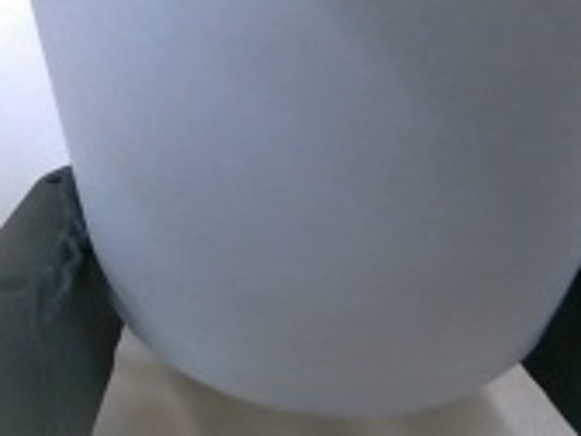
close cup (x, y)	(347, 67)
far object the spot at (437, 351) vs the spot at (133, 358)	spot at (133, 358)
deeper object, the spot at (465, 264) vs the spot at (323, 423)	spot at (323, 423)
